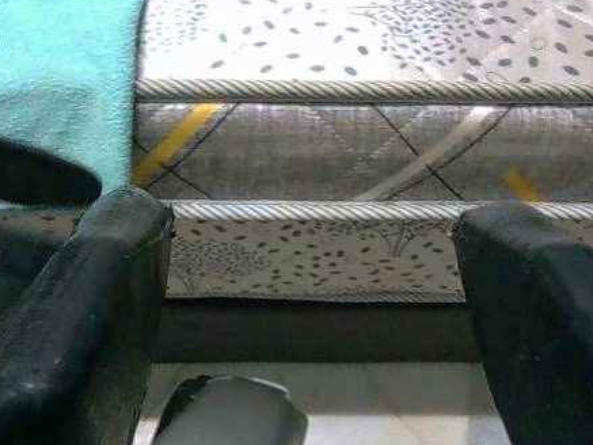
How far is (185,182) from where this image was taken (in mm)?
303

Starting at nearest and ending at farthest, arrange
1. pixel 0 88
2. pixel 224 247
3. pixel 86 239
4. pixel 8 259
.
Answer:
pixel 86 239
pixel 8 259
pixel 0 88
pixel 224 247

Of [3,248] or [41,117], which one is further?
[41,117]

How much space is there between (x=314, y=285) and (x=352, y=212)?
0.362ft

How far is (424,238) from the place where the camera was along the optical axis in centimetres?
34.8

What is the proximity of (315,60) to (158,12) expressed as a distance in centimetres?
9.6

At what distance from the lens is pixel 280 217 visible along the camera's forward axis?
0.323m

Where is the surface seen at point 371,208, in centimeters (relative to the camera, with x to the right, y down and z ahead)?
(4.2, -0.8, 31.9)

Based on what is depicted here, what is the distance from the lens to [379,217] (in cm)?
32.5

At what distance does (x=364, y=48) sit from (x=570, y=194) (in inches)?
5.55

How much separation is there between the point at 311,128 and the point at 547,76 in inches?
4.89

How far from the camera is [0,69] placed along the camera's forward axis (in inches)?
10.67

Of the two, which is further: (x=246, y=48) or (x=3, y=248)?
(x=246, y=48)

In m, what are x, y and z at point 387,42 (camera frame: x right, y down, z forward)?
(0.049, -0.097, 0.297)

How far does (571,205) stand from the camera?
321 mm

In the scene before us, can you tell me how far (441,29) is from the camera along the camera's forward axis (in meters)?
0.303

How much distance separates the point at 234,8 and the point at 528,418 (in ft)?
0.925

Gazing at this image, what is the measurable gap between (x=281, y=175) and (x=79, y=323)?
246mm

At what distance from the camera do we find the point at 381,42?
0.974 ft

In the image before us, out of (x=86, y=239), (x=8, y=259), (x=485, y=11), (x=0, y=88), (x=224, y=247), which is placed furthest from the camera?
(x=224, y=247)

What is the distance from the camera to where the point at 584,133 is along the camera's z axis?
29.2cm

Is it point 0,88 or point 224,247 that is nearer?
point 0,88

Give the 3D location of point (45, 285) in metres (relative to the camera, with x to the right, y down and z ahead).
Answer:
(-0.030, 0.007, 0.065)
